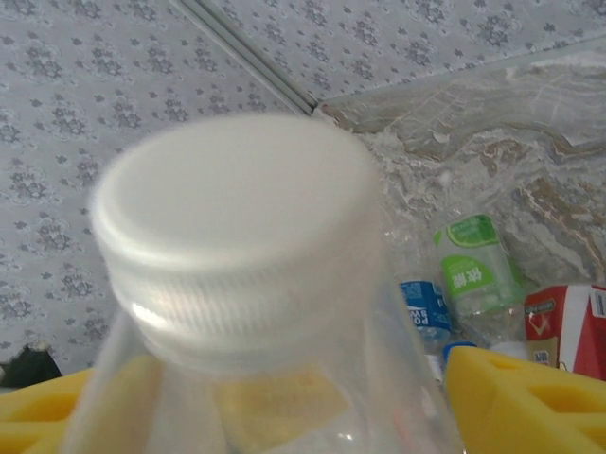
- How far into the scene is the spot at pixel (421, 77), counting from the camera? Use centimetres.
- Roughly 59.7 centimetres
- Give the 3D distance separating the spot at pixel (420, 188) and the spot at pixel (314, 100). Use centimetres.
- Roughly 42.2 centimetres
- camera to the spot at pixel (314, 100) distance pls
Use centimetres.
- Roughly 81.5 centimetres
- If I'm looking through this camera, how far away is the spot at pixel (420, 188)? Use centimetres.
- Roughly 48.6 centimetres
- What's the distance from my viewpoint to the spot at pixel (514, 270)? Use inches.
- Roughly 12.6 inches
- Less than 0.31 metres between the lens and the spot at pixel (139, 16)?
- No
